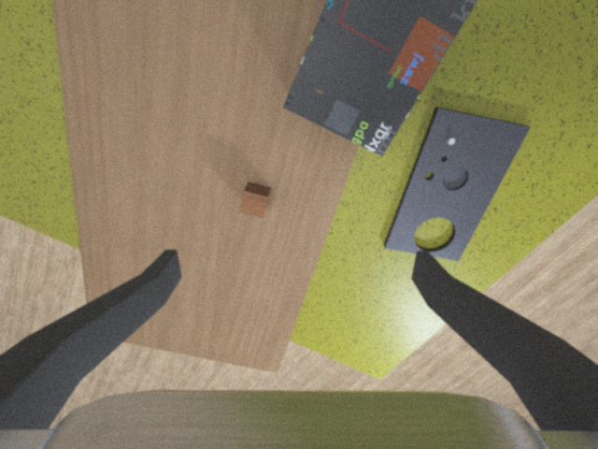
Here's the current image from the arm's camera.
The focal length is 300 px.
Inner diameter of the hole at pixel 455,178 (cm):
3
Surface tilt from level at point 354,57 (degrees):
0
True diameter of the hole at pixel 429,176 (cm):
1
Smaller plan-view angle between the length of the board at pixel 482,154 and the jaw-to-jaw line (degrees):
80
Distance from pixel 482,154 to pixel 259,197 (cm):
25
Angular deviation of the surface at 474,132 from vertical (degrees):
90
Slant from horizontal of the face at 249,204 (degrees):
0
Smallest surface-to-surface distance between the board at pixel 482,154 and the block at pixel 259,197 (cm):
16
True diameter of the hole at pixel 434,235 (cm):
5
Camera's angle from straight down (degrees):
29
